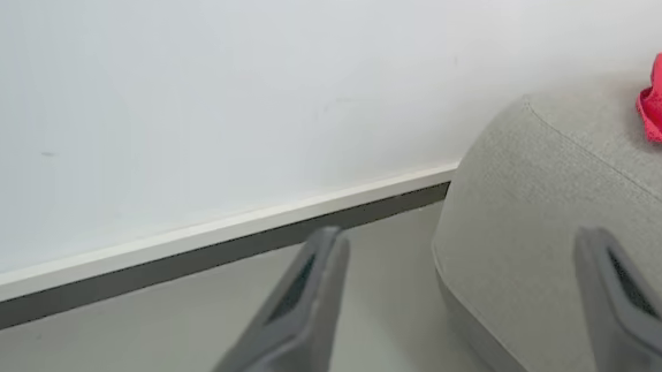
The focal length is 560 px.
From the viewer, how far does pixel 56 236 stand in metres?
0.611

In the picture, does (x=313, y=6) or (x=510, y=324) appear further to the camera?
(x=313, y=6)

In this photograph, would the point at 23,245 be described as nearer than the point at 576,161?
No

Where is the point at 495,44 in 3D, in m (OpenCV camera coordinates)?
(0.233, -0.203, 0.777)

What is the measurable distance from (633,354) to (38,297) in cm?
65.8

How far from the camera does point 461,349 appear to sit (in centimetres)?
66.7

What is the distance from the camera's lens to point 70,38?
51.2 centimetres

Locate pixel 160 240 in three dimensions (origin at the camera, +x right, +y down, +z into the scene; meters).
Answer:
(-0.184, 0.061, 0.668)

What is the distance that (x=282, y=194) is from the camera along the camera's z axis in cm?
73.5

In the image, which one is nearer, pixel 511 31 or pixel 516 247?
pixel 516 247

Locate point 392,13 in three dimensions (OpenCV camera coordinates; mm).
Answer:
(72, -202, 660)

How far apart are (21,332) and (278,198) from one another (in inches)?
11.79

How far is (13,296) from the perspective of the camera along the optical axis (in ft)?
1.984

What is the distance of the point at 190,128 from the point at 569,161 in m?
0.381

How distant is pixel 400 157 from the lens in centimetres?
81.2

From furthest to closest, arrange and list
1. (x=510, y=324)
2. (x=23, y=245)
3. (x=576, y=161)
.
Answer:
(x=23, y=245)
(x=510, y=324)
(x=576, y=161)

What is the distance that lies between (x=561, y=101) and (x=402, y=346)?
34.5 cm

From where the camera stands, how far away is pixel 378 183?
816 millimetres

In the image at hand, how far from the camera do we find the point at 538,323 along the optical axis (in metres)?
0.493

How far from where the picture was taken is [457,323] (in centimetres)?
62.0

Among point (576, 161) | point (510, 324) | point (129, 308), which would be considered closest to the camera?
point (576, 161)

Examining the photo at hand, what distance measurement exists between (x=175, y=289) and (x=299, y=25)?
33.8 centimetres

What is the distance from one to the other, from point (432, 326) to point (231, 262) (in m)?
0.266
